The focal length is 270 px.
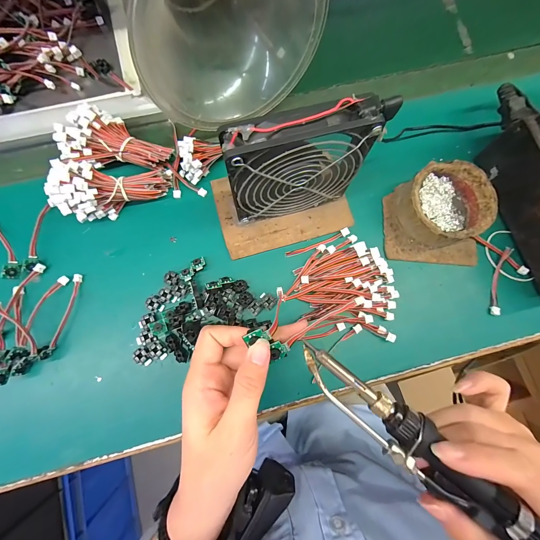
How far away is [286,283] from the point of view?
28.8 cm

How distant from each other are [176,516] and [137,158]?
31.9 cm

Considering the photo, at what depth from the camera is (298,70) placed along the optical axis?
28.6cm

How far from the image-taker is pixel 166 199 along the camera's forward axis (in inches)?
11.93

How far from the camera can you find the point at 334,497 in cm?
23.6

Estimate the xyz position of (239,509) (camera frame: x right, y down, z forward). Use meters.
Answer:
(-0.023, 0.181, 0.203)

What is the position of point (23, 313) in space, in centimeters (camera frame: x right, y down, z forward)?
(-25.2, 4.4, 27.4)

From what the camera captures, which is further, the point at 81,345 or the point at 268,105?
the point at 268,105

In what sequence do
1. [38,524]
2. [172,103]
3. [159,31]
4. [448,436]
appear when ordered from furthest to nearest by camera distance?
[38,524] → [172,103] → [159,31] → [448,436]

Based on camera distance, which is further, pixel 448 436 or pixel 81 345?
pixel 81 345

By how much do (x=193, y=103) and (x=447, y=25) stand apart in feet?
1.276

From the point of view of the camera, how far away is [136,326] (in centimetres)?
27.8

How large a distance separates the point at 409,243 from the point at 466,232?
52 mm

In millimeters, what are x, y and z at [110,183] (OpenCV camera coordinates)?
(-162, -88, 272)

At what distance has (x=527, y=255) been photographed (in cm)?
29.0

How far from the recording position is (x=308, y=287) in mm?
283

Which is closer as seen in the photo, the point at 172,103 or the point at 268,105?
the point at 172,103

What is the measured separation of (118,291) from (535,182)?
0.437m

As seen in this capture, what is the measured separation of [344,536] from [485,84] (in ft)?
1.693

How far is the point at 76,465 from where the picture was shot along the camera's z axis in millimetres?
253

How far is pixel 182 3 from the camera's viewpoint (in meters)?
0.286

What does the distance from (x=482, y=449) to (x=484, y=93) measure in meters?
0.417

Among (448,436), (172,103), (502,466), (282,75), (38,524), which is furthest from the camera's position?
(38,524)
